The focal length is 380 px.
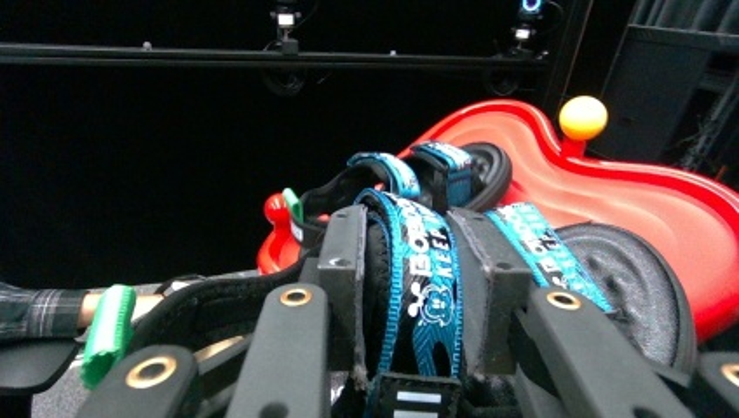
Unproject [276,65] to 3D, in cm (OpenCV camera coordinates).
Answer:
(-27.6, -43.7, 113.8)

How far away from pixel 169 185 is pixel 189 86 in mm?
339

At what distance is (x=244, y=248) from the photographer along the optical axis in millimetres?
1466

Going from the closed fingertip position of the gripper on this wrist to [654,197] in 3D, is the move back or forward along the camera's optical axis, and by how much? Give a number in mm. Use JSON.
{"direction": "forward", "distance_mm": 145}

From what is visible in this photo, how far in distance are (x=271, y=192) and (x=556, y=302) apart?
137.2 cm

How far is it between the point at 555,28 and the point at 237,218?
1.35 m

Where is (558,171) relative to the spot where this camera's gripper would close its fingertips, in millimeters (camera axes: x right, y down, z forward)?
(149, -40, 201)

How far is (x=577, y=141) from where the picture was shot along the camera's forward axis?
0.30 metres

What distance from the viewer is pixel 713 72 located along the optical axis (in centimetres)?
160.7

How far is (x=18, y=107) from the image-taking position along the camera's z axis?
1002mm

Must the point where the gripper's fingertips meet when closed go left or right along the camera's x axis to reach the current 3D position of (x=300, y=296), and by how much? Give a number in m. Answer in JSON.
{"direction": "left", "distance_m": 0.022}

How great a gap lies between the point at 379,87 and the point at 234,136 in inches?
20.44

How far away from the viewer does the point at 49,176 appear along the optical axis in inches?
43.83

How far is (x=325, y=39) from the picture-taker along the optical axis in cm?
120.3

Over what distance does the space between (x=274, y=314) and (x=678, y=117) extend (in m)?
2.02

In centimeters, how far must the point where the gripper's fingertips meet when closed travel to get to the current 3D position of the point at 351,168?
18.6

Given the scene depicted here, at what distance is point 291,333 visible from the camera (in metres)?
0.06

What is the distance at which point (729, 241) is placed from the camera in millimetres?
220

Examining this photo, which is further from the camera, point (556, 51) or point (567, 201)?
point (556, 51)

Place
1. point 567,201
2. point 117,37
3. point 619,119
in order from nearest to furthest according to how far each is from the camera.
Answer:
point 567,201
point 117,37
point 619,119

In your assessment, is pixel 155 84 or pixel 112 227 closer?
pixel 155 84

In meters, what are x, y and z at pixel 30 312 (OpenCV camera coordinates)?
(-0.471, 0.143, 0.525)

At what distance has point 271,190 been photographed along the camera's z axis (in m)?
1.38

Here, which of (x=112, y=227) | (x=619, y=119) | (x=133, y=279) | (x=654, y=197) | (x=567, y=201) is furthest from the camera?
(x=619, y=119)

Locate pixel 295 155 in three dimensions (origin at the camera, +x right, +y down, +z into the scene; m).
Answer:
(-0.257, -0.193, 1.344)

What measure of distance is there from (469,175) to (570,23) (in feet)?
4.51

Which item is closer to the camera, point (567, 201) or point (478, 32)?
point (567, 201)
